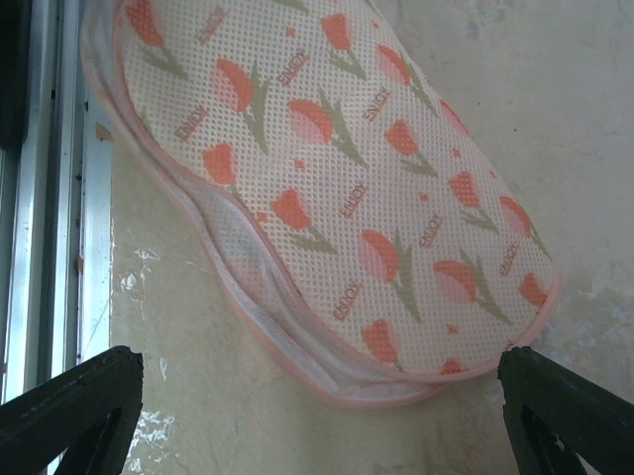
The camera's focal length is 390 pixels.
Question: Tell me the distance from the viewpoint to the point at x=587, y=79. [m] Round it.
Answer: about 0.32m

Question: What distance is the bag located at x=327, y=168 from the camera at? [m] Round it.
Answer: about 0.21m

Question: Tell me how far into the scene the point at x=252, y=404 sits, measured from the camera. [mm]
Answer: about 219mm

